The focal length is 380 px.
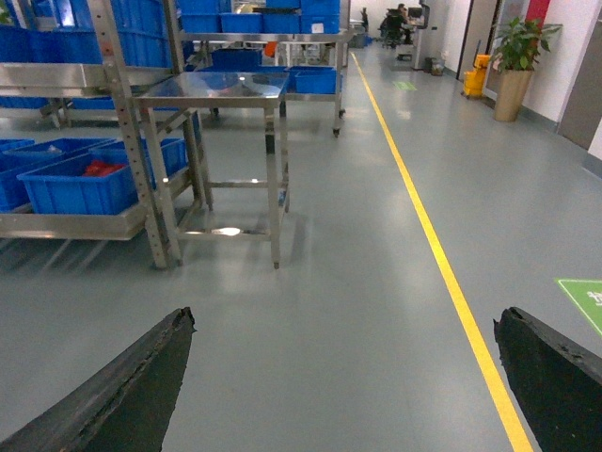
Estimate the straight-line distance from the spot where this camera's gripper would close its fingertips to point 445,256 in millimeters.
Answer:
1893

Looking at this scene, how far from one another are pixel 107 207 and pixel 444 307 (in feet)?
4.572

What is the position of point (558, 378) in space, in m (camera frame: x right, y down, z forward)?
(0.053, 0.030, 0.080)

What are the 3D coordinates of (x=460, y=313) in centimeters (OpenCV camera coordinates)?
(61.7, 31.7, 151.5)

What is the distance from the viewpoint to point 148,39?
170.0 cm

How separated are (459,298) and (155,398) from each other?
1678mm

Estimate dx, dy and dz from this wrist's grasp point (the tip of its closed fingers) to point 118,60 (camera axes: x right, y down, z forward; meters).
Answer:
(-0.649, -0.613, 1.181)

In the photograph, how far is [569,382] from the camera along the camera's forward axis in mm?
77

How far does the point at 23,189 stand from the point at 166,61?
0.888 m

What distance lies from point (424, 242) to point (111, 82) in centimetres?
156.5

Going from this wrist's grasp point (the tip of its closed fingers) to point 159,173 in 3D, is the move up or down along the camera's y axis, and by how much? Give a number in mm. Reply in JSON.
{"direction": "up", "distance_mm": 268}

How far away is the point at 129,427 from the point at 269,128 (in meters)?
1.398

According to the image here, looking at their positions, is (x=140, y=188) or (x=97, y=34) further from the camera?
(x=140, y=188)

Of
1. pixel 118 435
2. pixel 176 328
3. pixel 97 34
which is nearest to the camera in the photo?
pixel 118 435

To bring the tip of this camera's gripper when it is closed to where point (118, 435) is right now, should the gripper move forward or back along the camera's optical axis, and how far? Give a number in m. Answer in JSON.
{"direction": "back", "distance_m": 0.033}

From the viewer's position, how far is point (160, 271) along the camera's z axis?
175.9 centimetres

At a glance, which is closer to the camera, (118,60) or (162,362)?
(162,362)

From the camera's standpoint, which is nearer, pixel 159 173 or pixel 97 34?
pixel 97 34

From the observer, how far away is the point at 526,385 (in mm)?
89

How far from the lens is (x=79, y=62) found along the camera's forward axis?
161.8 cm

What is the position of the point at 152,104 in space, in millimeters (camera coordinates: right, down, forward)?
(-559, -471, 1375)

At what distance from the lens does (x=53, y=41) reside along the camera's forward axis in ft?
5.670

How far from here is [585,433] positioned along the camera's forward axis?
0.074 meters

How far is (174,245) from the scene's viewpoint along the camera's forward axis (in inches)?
67.91

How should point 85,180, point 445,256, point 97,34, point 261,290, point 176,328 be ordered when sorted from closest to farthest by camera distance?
1. point 176,328
2. point 97,34
3. point 85,180
4. point 261,290
5. point 445,256

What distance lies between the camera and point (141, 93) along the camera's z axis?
1.426 metres

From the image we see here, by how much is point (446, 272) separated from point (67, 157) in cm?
189.9
